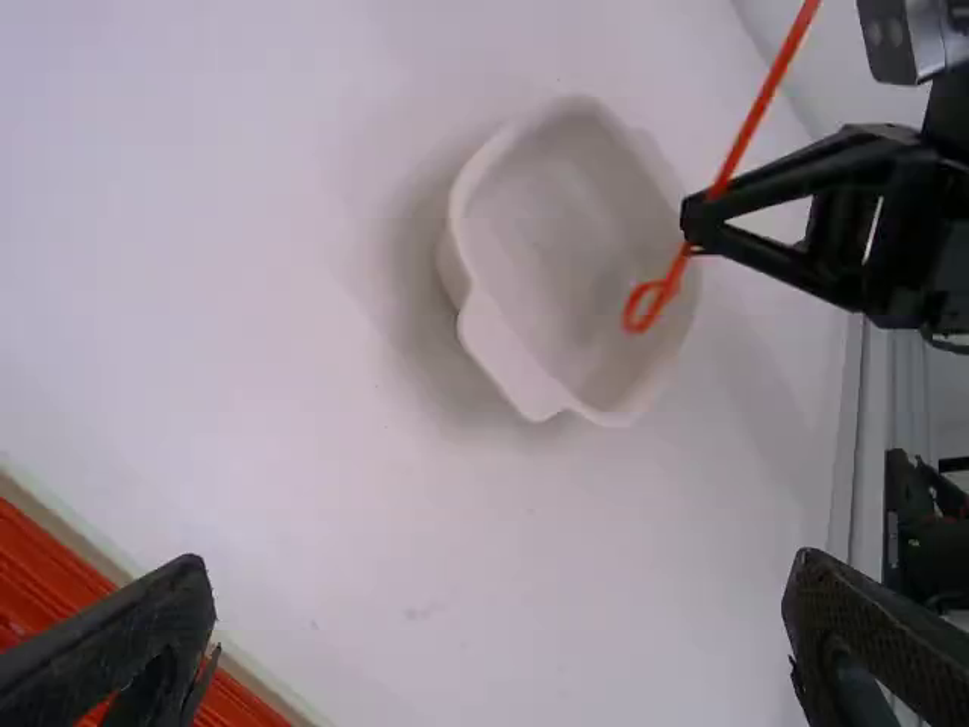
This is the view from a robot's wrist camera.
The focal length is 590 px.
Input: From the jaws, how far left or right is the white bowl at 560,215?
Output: right by 3.8 cm
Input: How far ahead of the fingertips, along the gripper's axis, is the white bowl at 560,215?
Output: around 29.2 cm
